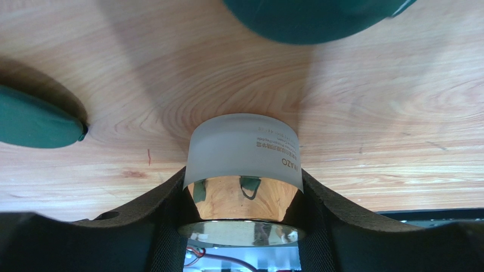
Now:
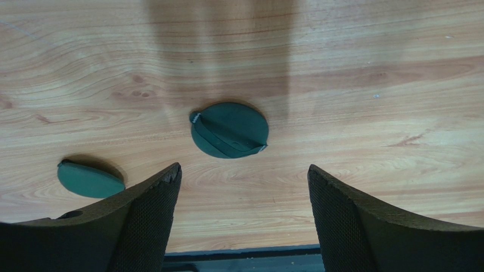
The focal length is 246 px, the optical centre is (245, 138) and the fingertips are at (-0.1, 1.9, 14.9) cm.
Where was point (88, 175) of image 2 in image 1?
out of view
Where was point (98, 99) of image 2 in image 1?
out of view
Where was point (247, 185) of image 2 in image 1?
[321, 120]
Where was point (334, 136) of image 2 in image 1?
out of view
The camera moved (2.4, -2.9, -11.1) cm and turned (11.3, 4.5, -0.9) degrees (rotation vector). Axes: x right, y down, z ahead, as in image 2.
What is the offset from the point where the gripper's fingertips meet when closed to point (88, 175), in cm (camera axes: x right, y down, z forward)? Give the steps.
Same point in image 1: out of view, so can't triangulate
Depth: about 18.9 cm
Right of the camera = (x - centre x) * depth / focal length = (88 - 245) * 18.9 / 246 = -12.1 cm
Down from the camera = (y - centre y) * depth / focal length = (175 - 138) * 18.9 / 246 = 2.8 cm
Offset = (right, down, depth) - fingertips = (-12.1, 2.8, 18.9) - (-0.1, 1.9, 14.9) = (-12.0, 0.9, 4.0) cm
Between the fingers? no
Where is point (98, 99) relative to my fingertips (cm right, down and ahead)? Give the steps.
Same point in image 1: out of view, so can't triangulate
Depth: about 15.3 cm
Right of the camera: about -9.3 cm
Down from the camera: about -2.4 cm
Offset = (right, down, depth) - fingertips = (-9.3, -2.4, 15.3) - (-0.1, 1.9, 14.9) = (-9.2, -4.3, 0.4) cm
Between the fingers? no
